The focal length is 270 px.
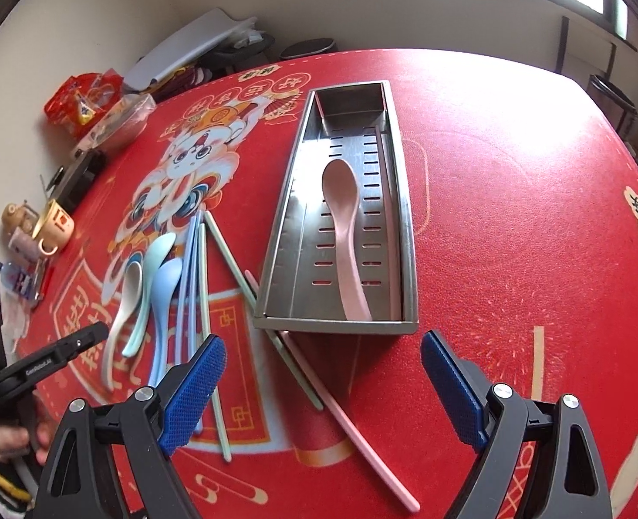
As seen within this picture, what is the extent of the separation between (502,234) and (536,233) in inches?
1.42

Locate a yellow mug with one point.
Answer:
(55, 230)

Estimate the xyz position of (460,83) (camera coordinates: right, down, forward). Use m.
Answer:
(0.212, -0.268, 0.300)

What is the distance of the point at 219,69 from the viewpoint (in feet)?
2.776

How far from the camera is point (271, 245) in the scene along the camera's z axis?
181 millimetres

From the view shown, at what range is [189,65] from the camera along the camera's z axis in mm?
713

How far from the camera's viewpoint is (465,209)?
0.202 m

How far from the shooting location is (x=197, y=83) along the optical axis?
73.5 centimetres

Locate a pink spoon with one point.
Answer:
(345, 235)

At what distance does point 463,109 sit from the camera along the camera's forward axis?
0.268m

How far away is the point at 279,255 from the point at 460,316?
134mm

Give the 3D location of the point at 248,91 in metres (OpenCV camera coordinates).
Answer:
(-0.132, -0.318, 0.426)

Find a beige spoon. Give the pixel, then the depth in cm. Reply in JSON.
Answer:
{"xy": [122, 308], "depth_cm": 23.4}

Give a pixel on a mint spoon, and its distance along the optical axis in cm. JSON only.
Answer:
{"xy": [149, 278], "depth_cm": 23.9}

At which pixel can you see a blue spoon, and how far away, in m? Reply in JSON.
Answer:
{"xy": [162, 300], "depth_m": 0.218}

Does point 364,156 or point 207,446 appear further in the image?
point 364,156

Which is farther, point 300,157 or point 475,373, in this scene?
point 300,157

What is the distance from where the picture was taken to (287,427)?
158 millimetres

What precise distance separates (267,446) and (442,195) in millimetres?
246

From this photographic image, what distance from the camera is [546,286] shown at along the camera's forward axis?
15.3 centimetres

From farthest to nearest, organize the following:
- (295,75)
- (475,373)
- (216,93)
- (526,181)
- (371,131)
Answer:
(216,93) > (295,75) > (371,131) > (526,181) > (475,373)

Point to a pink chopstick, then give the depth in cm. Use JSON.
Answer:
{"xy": [353, 429], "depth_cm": 14.4}

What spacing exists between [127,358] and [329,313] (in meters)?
0.220
